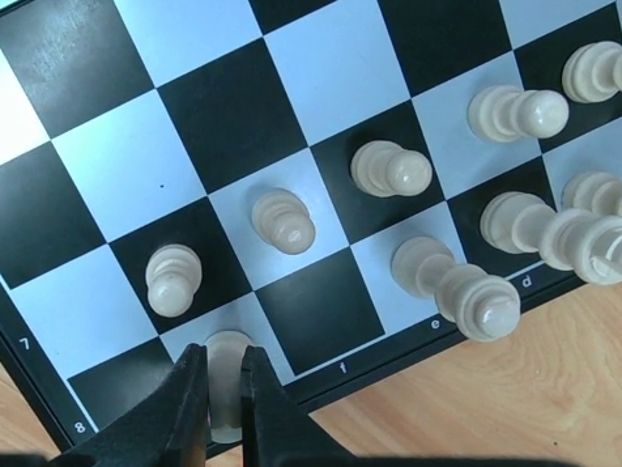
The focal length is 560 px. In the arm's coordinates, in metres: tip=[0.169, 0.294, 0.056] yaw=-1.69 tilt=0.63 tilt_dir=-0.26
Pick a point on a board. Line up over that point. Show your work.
Board: pixel (30, 121)
Going straight down, the gripper lands at: (224, 333)
Error right in the picture ~ -0.052 m
Error up in the picture ~ 0.061 m
Picture right, in the arm's axes = (cos(yaw), sin(yaw)) = (cos(-1.69), sin(-1.69)) = (-0.119, -0.993)
Picture up, in the arm's axes = (-sin(yaw), cos(yaw)) = (0.993, -0.119)
Move = error right * picture right + error up * picture up = -0.052 * (-0.119, -0.993) + 0.061 * (0.993, -0.119) = (0.067, 0.044) m
Target = tip + move = (0.169, 0.294) + (0.067, 0.044) = (0.236, 0.338) m
Length of the move = sqrt(0.067**2 + 0.044**2) = 0.080 m
Lined up before moving (within 0.02 m)? 0.080 >= 0.02, so no
